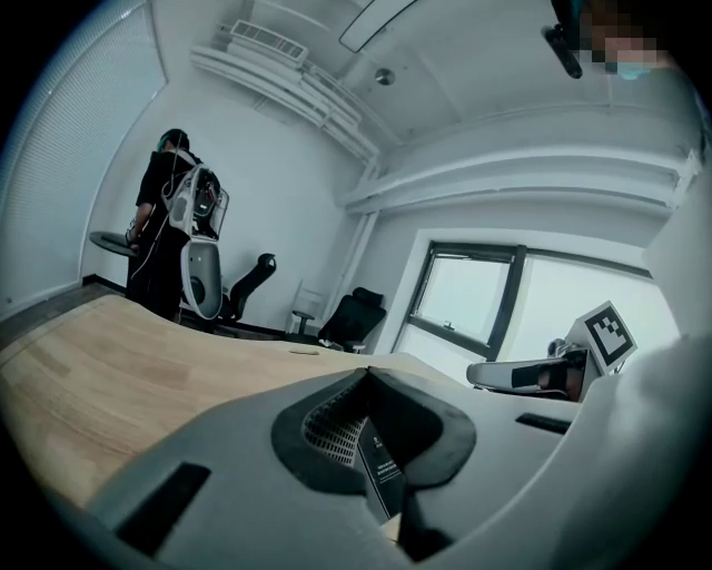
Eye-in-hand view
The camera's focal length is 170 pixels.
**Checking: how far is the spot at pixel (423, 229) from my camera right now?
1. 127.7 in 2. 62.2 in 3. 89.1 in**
2. 62.2 in

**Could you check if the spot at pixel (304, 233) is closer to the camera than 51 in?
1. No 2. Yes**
1. No

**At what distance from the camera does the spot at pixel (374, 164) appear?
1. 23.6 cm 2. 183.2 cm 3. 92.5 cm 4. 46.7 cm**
2. 183.2 cm

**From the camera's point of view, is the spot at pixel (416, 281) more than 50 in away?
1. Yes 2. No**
1. Yes

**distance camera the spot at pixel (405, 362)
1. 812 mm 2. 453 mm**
1. 812 mm

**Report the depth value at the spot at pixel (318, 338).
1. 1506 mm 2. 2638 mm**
1. 1506 mm

